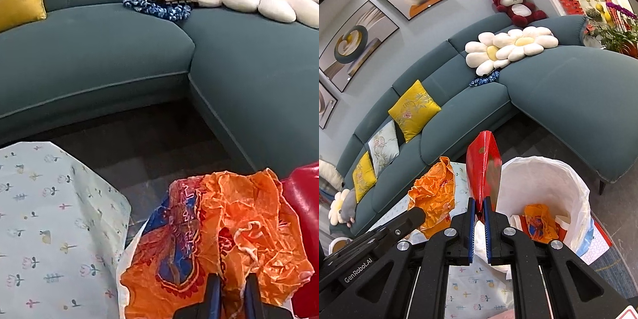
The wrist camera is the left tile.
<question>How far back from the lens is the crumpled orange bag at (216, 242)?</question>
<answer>11.9cm</answer>
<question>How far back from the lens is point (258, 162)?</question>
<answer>64.8cm</answer>
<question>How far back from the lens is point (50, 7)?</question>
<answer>107.2cm</answer>
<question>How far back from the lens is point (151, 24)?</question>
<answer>95.0cm</answer>
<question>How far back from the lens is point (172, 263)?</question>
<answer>13.2cm</answer>
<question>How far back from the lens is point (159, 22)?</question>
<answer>95.9cm</answer>
